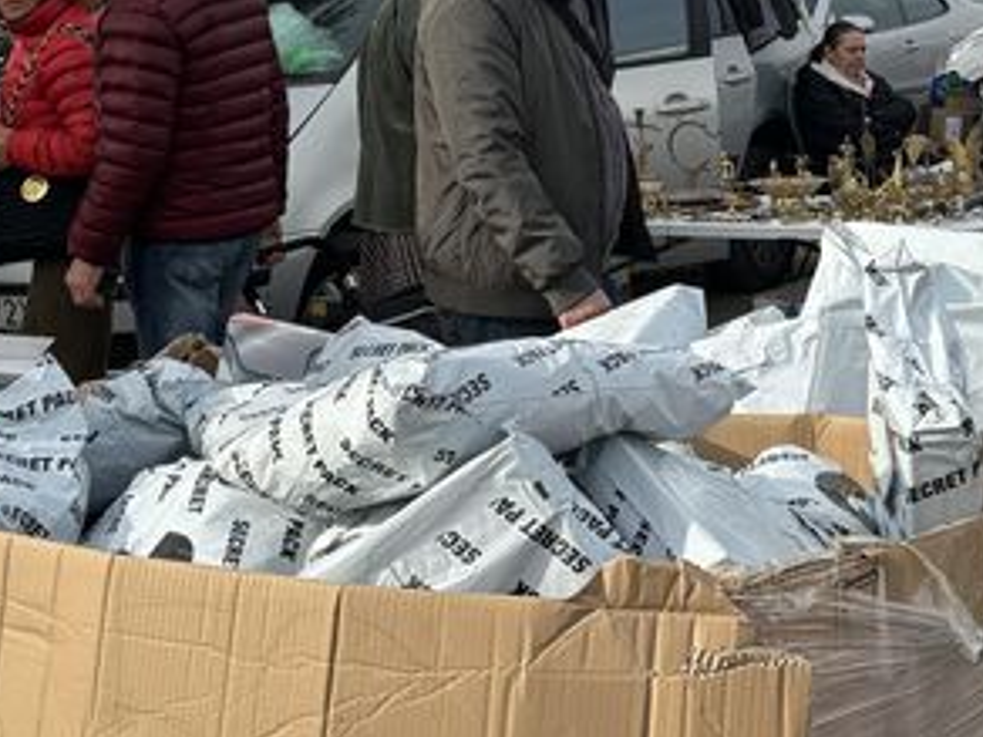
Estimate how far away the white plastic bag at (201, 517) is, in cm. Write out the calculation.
Edge pixels: (107, 510), (310, 538)
True size: about 22.1 cm
Size in the image = sqrt((310 - 107)^2 + (538 - 510)^2) = 205 px
Focal length: about 2440 px
Depth = focal length * true size / size in the image = 2440 * 22.1 / 205 = 263.0 cm
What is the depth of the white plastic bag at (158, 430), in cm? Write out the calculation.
Edge pixels: (214, 361), (91, 522)
True size: about 24.9 cm
Size in the image = sqrt((214 - 91)^2 + (522 - 361)^2) = 203 px
Depth = focal length * true size / size in the image = 2440 * 24.9 / 203 = 299.3 cm
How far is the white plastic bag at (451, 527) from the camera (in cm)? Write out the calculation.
Edge pixels: (304, 577), (547, 451)
True size: about 28.2 cm
Size in the image = sqrt((547 - 304)^2 + (577 - 451)^2) = 274 px
Depth = focal length * true size / size in the image = 2440 * 28.2 / 274 = 251.1 cm
